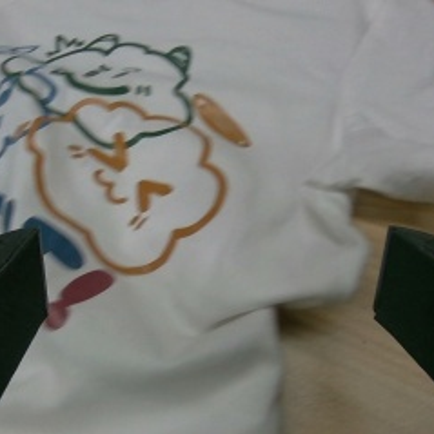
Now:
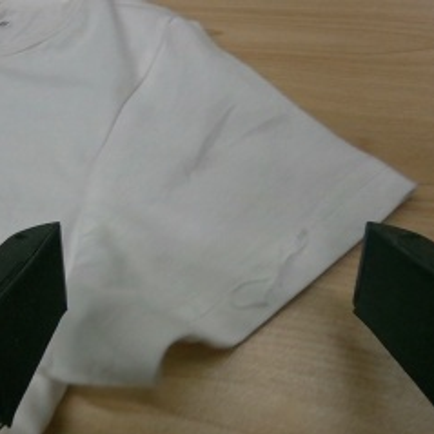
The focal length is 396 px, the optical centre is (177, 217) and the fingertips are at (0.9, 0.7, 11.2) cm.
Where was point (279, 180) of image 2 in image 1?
out of view
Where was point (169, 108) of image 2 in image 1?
[401, 42]
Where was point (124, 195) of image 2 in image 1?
[373, 96]
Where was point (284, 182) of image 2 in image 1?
out of view
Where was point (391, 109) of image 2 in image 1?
out of view
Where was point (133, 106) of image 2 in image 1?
[369, 38]
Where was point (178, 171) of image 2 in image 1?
[417, 85]
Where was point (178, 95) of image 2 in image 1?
[408, 34]
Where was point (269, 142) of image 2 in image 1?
out of view
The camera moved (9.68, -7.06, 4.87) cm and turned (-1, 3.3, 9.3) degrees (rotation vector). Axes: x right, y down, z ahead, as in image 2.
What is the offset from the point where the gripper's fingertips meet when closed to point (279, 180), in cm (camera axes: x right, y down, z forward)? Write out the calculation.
Same point in image 1: out of view, so can't triangulate
Depth: about 14.6 cm
Right of the camera = (x - centre x) * depth / focal length = (279 - 177) * 14.6 / 396 = 3.8 cm
Down from the camera = (y - centre y) * depth / focal length = (180 - 217) * 14.6 / 396 = -1.4 cm
Offset = (right, down, depth) - fingertips = (3.8, -1.4, 14.6) - (0.9, 0.7, 11.2) = (2.9, -2.1, 3.4) cm
Between the fingers? no
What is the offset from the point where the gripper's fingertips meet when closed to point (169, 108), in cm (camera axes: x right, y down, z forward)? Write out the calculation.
Same point in image 1: (401, 42)
Lens distortion: small
Without the rotation = (401, 42) rotated by (1, -3.3, -9.3) degrees = (343, 7)
Shift in x = 343 - 169 = 174 px
Pixels from centre = 343 - 177 = 166 px
Depth = (focal length * move right - pixels from centre * move ahead) / shift = (396 * 9.68 - 166 * 4.87) / 174 = (3833.28 - 808.42) / 174 = 3024.86 / 174 = 17.4 cm
Right of the camera = (x - centre x) * depth / focal length = (169 - 177) * 17.4 / 396 = -0.4 cm
Down from the camera = (y - centre y) * depth / focal length = (108 - 217) * 17.4 / 396 = -4.8 cm
Offset = (right, down, depth) - fingertips = (-0.4, -4.8, 17.4) - (0.9, 0.7, 11.2) = (-1.3, -5.5, 6.2) cm
Between the fingers? no
